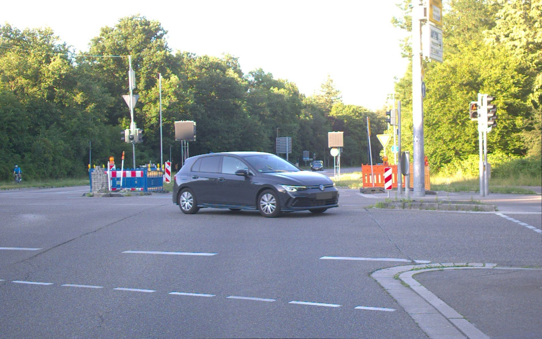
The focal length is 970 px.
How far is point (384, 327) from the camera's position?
330 inches

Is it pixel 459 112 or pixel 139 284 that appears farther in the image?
pixel 459 112

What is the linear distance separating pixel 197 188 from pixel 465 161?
3959 centimetres

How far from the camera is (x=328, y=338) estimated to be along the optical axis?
789 centimetres

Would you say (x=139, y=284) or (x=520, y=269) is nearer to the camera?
(x=139, y=284)

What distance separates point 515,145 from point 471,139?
287 centimetres

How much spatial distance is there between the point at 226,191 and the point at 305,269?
32.0ft

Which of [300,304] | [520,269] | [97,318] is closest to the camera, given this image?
[97,318]

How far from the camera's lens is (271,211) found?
68.9ft

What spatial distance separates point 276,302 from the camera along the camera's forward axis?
967 centimetres

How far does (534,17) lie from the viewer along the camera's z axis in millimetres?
64061

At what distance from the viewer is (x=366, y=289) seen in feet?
34.5

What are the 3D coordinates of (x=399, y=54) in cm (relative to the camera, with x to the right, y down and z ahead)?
(1043, -886, 7771)

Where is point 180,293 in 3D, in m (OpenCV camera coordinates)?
(-0.95, 1.35, 10.32)

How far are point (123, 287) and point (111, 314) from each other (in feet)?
5.83

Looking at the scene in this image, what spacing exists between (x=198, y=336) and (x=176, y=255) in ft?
20.0

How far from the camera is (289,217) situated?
21.0 metres

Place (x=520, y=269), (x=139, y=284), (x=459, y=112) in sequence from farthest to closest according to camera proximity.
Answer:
(x=459, y=112), (x=520, y=269), (x=139, y=284)

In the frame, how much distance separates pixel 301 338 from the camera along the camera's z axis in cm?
791

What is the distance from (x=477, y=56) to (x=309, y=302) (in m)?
57.2

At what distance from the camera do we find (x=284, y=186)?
21.1 meters

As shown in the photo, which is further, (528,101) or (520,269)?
(528,101)

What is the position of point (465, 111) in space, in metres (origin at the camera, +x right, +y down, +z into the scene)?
(12.06, -3.31, 59.47)
